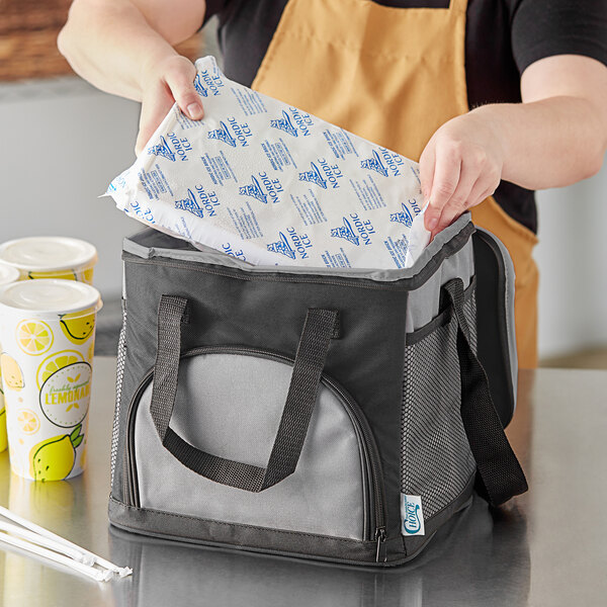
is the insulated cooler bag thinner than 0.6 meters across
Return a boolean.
true
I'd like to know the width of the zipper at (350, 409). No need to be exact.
Maybe 0.2 meters.
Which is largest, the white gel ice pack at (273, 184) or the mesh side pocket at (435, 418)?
The white gel ice pack, by longest dimension.
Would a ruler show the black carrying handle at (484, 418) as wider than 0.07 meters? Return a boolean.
false
